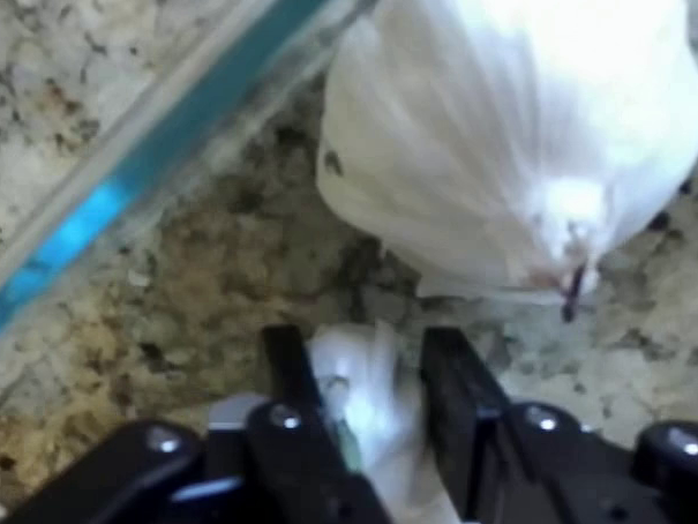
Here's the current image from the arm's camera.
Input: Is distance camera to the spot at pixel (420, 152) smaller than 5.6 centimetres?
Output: No
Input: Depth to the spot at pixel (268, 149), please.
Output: About 18.0 centimetres
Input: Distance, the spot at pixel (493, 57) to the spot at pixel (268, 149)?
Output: About 6.4 centimetres
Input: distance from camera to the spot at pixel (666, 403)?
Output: About 20.5 centimetres
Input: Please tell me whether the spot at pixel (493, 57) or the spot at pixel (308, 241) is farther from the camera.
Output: The spot at pixel (308, 241)
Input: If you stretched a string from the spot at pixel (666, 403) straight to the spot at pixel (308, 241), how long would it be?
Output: About 9.0 centimetres
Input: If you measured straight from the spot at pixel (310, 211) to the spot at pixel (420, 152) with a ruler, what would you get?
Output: About 5.3 centimetres
